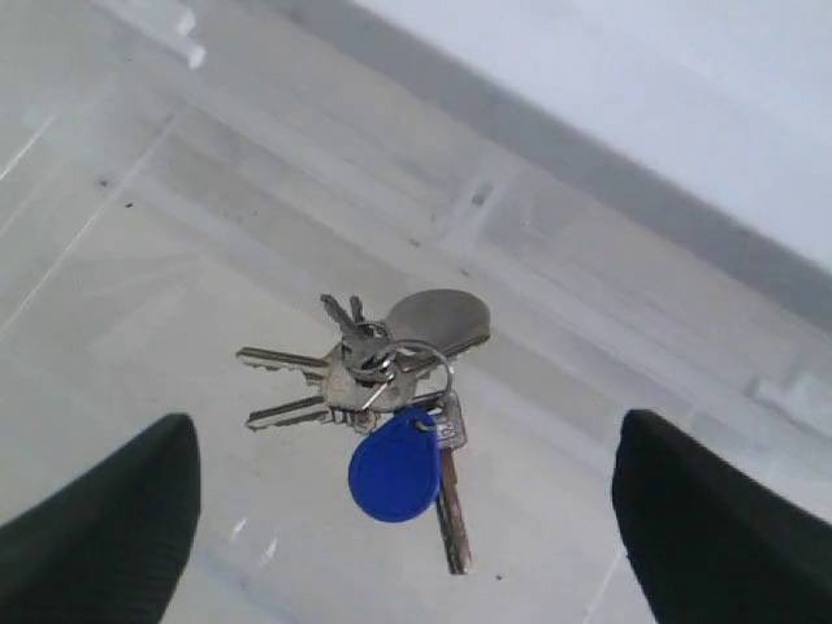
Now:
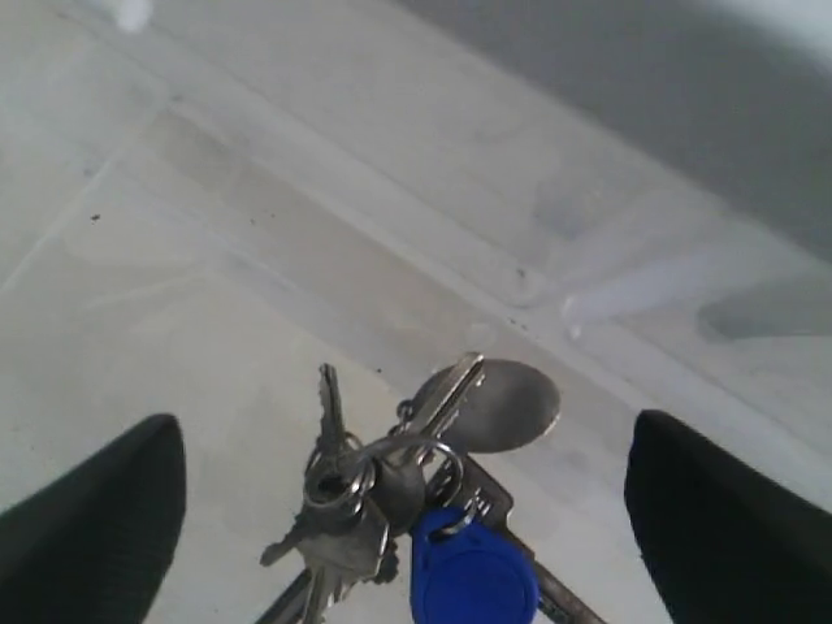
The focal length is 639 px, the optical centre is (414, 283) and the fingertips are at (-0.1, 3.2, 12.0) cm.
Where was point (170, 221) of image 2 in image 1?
[175, 222]
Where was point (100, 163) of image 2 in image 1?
[118, 178]
